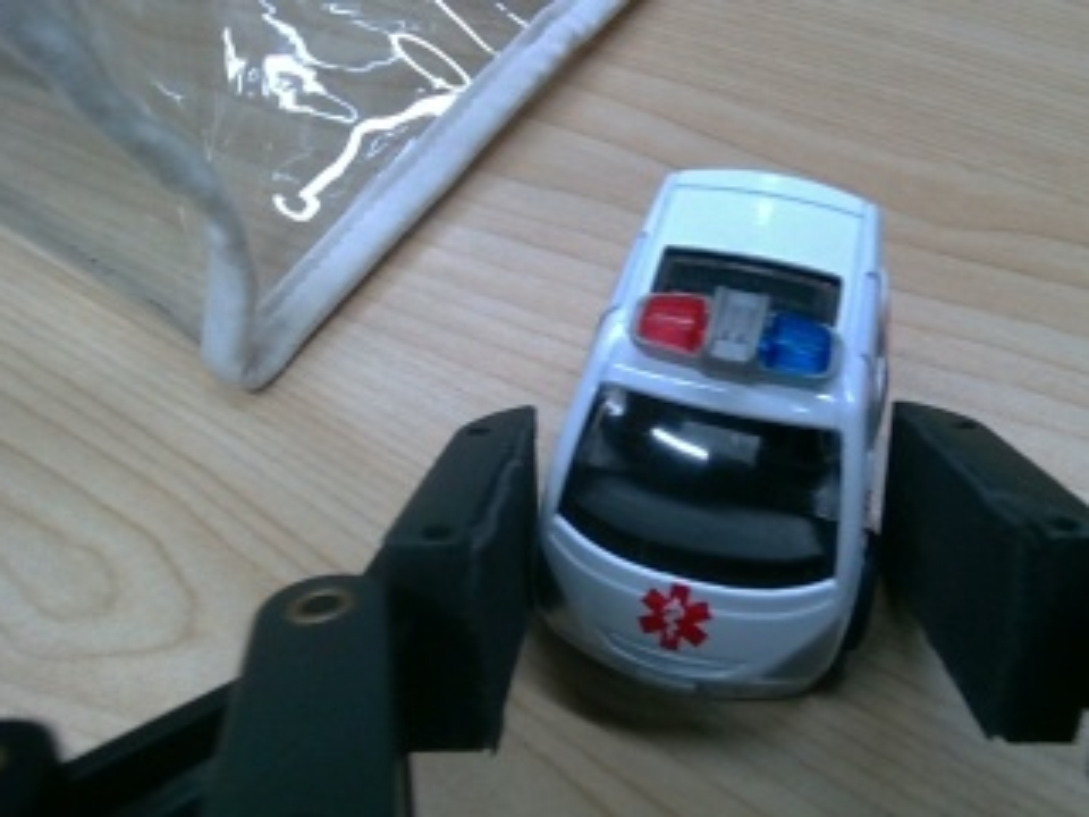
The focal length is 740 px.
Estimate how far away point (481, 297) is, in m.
0.135
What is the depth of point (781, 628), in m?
0.073
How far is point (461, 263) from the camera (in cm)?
14.0
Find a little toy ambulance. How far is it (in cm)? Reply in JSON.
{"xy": [706, 556], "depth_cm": 7.3}
